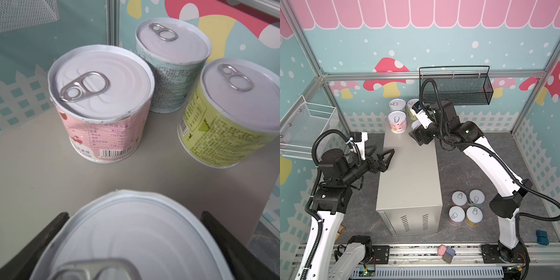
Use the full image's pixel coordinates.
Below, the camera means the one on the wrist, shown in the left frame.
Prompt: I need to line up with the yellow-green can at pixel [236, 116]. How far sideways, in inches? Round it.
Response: 3 inches to the right

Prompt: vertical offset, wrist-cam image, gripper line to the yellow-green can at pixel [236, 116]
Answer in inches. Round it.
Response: 2 inches up

